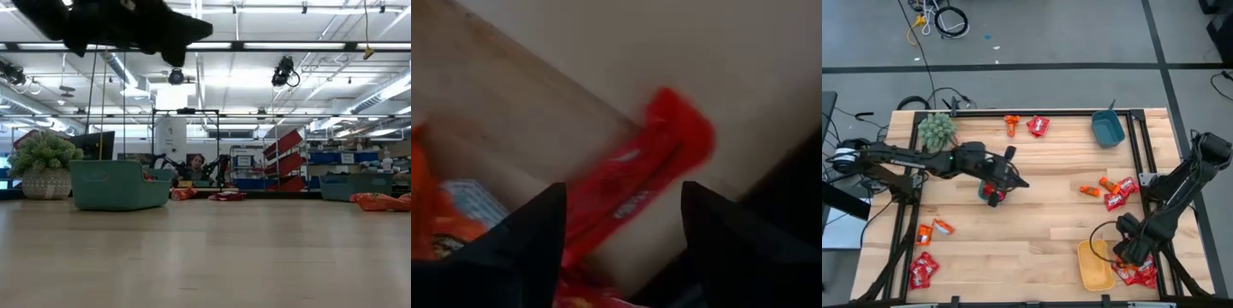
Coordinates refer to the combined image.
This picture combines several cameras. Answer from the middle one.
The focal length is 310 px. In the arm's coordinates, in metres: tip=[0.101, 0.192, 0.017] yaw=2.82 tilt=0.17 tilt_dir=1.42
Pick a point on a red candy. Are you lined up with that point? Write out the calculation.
Red candy: at (655, 160)
Spot straight below the gripper: (618, 168)
Offset right in the picture ~ 0.014 m
Offset up in the picture ~ 0.006 m
Picture right, in the arm's axes = (cos(yaw), sin(yaw)) = (cos(2.82), sin(2.82)) = (-0.949, 0.316)
Picture up, in the arm's axes = (-sin(yaw), cos(yaw)) = (-0.316, -0.949)
Move = offset right * picture right + offset up * picture up = 0.014 * (-0.949, 0.316) + 0.006 * (-0.316, -0.949) = (-0.015, -0.001) m
New position = tip + move = (0.101, 0.192) + (-0.015, -0.001) = (0.086, 0.191) m
Distance to move = sqrt((-0.015)**2 + (-0.001)**2) = 0.015 m
Lined up (within 0.02 m)? 0.015 < 0.02, so yes
